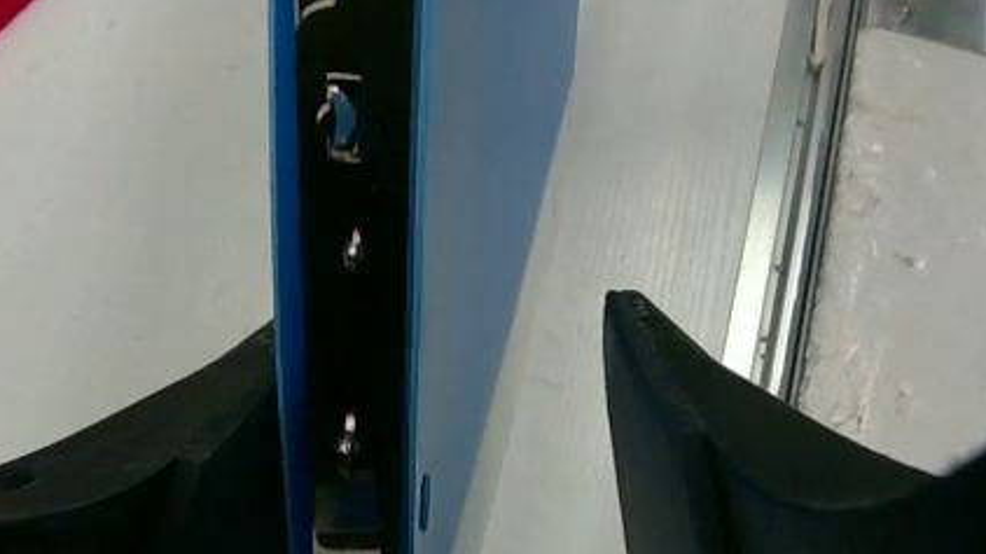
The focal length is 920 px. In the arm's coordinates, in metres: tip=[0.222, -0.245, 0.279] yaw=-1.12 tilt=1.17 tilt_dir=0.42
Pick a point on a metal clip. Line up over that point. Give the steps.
Metal clip: pixel (339, 223)
Spot straight below the gripper: (451, 420)
Error right in the image ≈ -0.016 m
Error up in the image ≈ -0.002 m
Image right, in the arm's axes = (cos(yaw), sin(yaw)) = (cos(-1.12), sin(-1.12)) = (0.436, -0.900)
Image up, in the arm's axes = (-sin(yaw), cos(yaw)) = (0.900, 0.436)
Move = error right × image right + error up × image up = -0.016 × (0.436, -0.900) + (-0.002) × (0.900, 0.436) = (-0.009, 0.014) m
Target = tip + move = (0.222, -0.245) + (-0.009, 0.014) = (0.213, -0.231) m
Length of the move = √((-0.009)² + 0.014²) = 0.017 m
Lined up before the move (within 0.02 m)? 0.017 < 0.02, so yes
